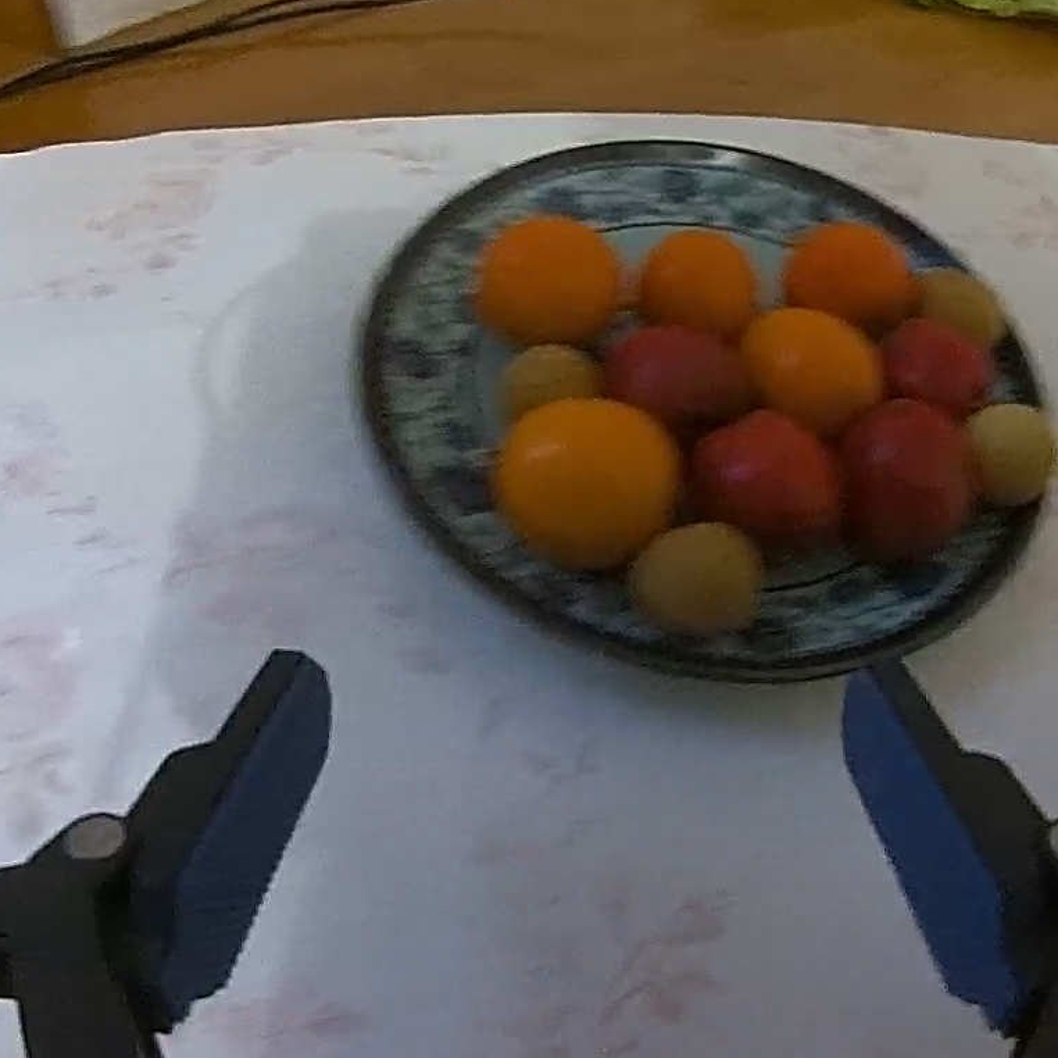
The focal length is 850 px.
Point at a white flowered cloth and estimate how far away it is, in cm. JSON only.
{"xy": [589, 1000], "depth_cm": 13.0}
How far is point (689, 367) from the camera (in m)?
0.182
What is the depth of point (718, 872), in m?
0.146
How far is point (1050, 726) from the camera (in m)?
0.165
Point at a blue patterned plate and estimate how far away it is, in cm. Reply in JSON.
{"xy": [836, 611], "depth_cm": 17.3}
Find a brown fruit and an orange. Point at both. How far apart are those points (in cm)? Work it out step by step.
Brown fruit: at (697, 581), depth ≈ 15.4 cm
Orange: at (589, 467), depth ≈ 16.1 cm
Gap across the image ≈ 2.9 cm
Depth gap = 16.1 - 15.4 = 0.7 cm
Distance = √(gap across the image² + depth gap²) = √(2.9² + 0.7²) = 3.0 cm
